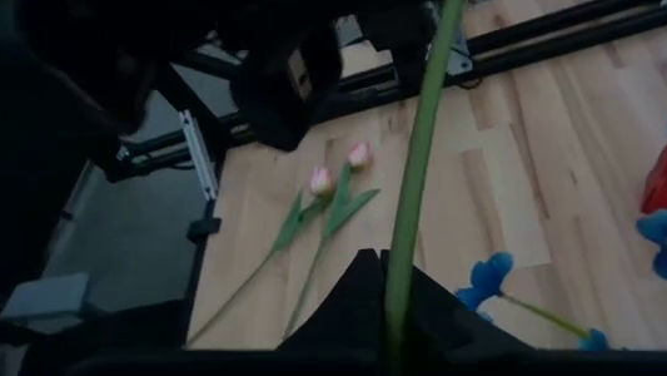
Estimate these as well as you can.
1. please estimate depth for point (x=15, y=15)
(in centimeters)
9.5 cm
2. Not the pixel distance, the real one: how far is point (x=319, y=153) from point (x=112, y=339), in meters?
0.605 m
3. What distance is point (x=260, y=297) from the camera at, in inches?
21.2 in
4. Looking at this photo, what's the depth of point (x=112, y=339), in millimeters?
841 mm
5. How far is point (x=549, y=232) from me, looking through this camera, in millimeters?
441 mm
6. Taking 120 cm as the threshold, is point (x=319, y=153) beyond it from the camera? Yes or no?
No
